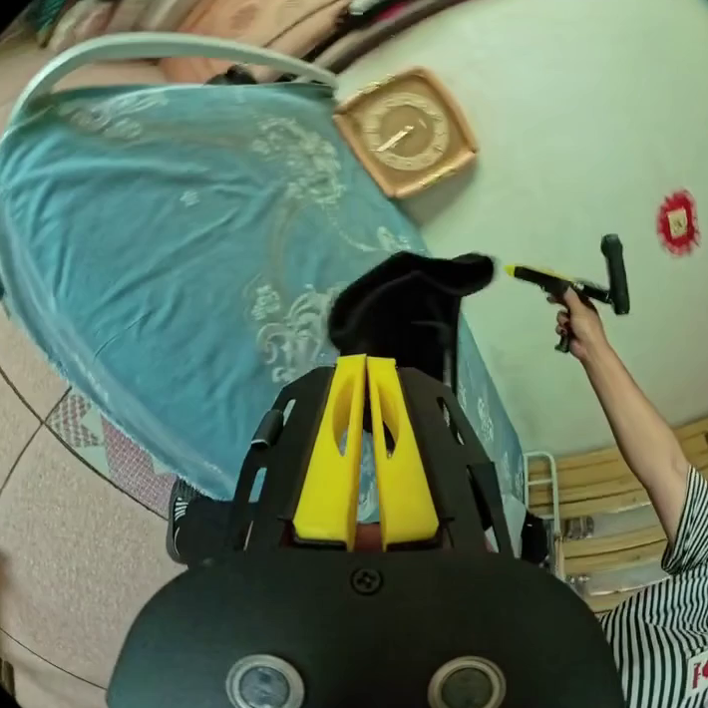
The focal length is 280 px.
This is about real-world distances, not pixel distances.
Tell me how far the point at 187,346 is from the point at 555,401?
157.0 cm

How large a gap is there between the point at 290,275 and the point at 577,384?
1.40 meters

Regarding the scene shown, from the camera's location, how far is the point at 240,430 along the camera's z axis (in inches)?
10.66

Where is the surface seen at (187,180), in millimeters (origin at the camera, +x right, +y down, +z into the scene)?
(-207, -215, 277)

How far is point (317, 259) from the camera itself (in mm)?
440

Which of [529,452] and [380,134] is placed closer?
[380,134]

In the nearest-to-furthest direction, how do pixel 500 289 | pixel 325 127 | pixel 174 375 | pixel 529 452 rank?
pixel 174 375, pixel 325 127, pixel 500 289, pixel 529 452

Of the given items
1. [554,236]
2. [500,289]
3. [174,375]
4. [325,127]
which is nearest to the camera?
[174,375]

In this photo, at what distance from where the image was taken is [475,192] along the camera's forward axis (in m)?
0.75

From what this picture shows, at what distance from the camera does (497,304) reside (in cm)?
98.5

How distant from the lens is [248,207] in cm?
35.0

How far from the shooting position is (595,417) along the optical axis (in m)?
1.19

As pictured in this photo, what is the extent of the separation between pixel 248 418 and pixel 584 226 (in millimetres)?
1073

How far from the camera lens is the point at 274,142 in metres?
0.43

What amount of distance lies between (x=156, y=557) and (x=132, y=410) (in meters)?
0.61

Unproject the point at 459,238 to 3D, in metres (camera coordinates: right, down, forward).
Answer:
(0.354, -0.397, 0.875)

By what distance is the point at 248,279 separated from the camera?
324mm

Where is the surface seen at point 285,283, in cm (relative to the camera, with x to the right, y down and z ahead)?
(-9.3, -9.6, 37.1)

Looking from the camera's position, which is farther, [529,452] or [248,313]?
[529,452]

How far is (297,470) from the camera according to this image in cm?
7.4

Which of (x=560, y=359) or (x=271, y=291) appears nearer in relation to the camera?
(x=271, y=291)

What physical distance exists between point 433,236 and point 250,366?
829 millimetres

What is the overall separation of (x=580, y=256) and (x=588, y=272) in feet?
0.24
